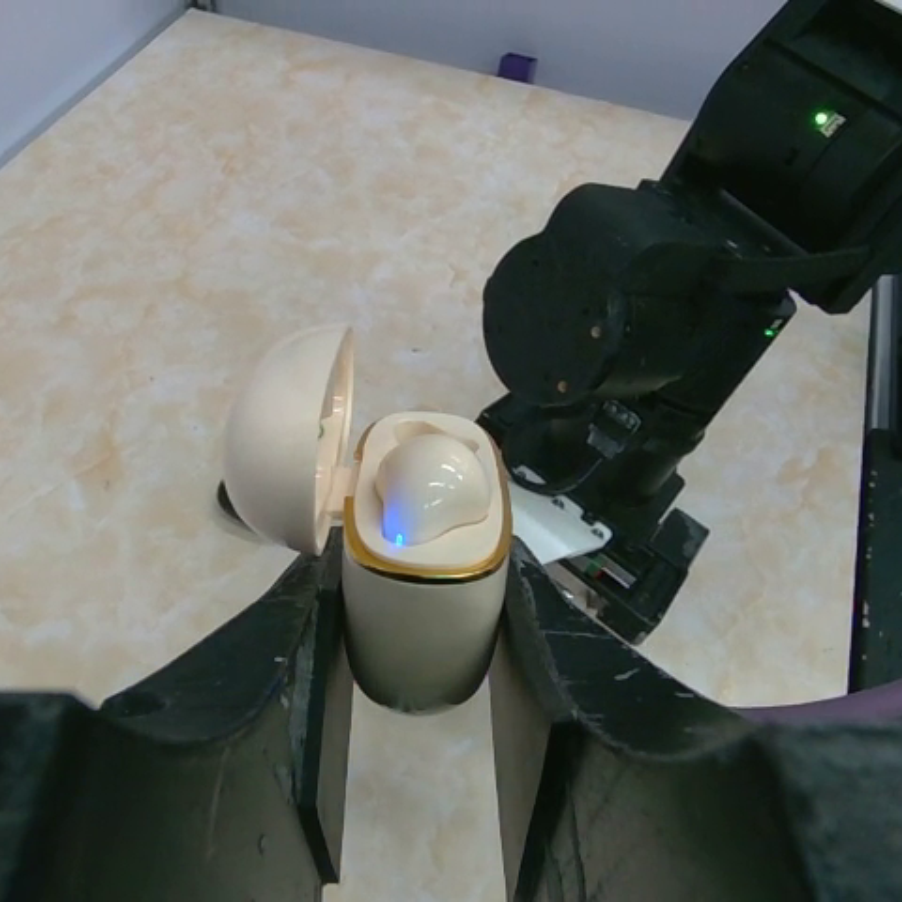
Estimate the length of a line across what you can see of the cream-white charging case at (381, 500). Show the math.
Actual size ≈ 5.1 cm
Endpoints: (274, 348), (489, 654)
Size in pixels = sqrt((489 - 274)^2 + (654 - 348)^2) = 374 px
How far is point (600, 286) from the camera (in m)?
0.246
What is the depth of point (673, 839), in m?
0.045
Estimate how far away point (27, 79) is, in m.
0.721
